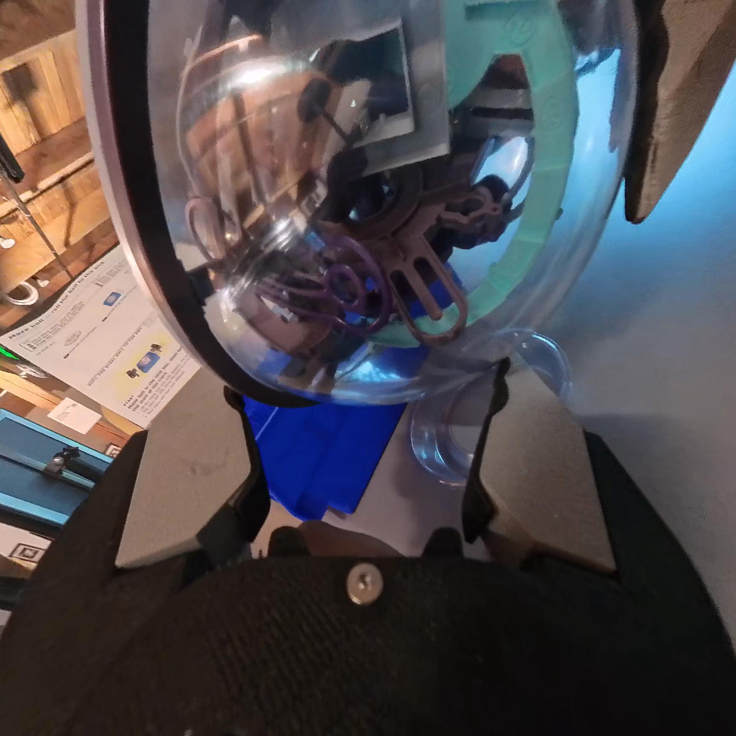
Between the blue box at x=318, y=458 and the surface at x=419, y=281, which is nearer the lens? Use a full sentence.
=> Of the blue box at x=318, y=458 and the surface at x=419, y=281, the one nearer the lens is the surface at x=419, y=281.
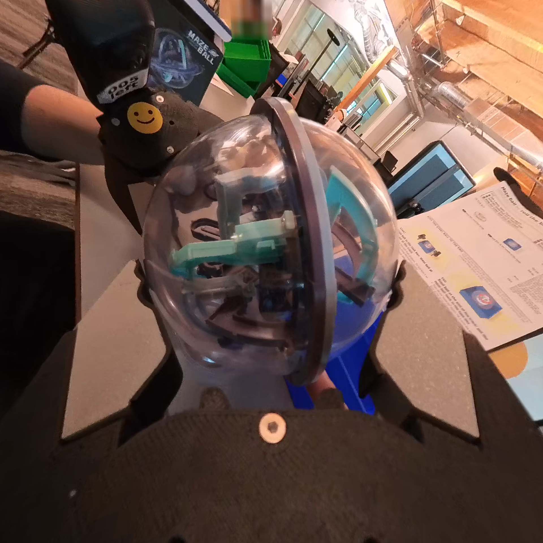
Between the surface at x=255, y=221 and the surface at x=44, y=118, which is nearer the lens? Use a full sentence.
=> Of the surface at x=255, y=221 and the surface at x=44, y=118, the one nearer the lens is the surface at x=255, y=221.
